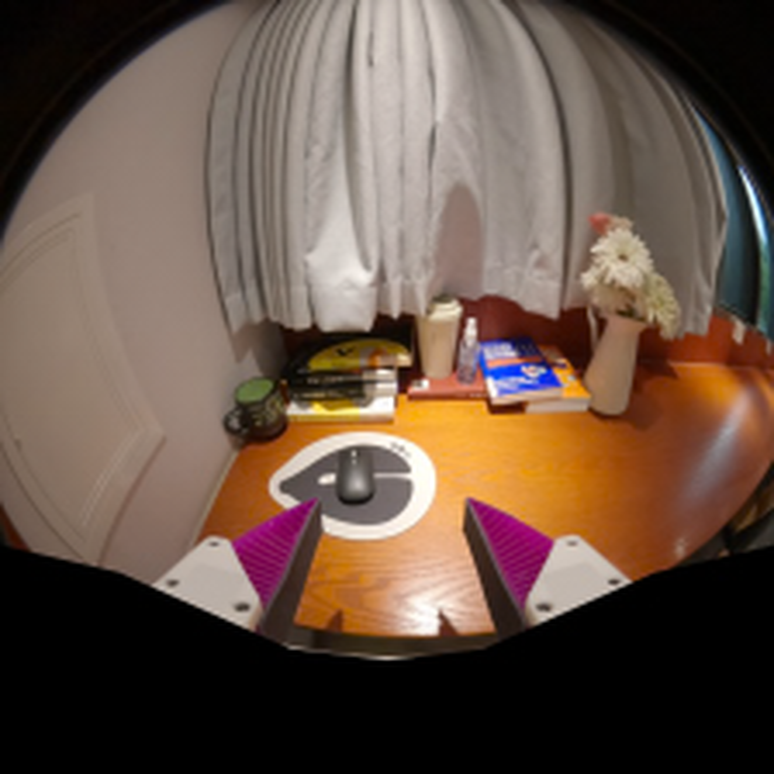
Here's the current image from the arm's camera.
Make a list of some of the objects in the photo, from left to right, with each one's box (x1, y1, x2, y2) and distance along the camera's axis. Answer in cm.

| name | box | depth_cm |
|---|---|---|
| dark green mug | [225, 377, 287, 442] | 50.4 |
| black and white mouse pad | [270, 432, 435, 539] | 45.8 |
| black and yellow book | [283, 325, 415, 384] | 61.7 |
| black computer mouse | [335, 446, 377, 504] | 42.5 |
| red book | [408, 370, 487, 401] | 60.6 |
| beige tumbler | [415, 297, 463, 380] | 56.2 |
| clear spray bottle | [456, 318, 480, 384] | 55.6 |
| blue book | [480, 335, 563, 404] | 58.8 |
| white flower | [580, 266, 636, 314] | 38.8 |
| white flower vase | [584, 314, 646, 415] | 47.7 |
| white flower | [591, 228, 653, 290] | 33.6 |

